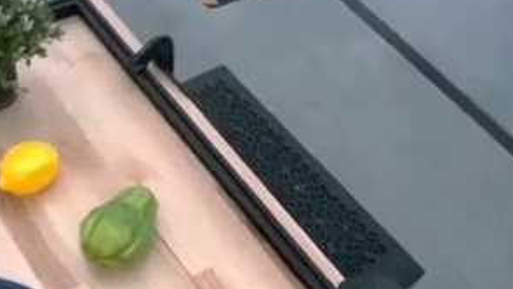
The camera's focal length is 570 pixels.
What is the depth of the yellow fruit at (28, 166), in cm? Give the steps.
Actual size ≈ 5.7 cm
Edges: (28, 141), (28, 194)
Size in pixels = 194 - 141 = 53 px
Distance from the camera = focal length × actual size / size in pixels = 570 × 5.7 / 53 = 61.3 cm
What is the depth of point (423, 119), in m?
2.09
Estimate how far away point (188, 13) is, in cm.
217.9
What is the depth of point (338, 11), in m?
2.36
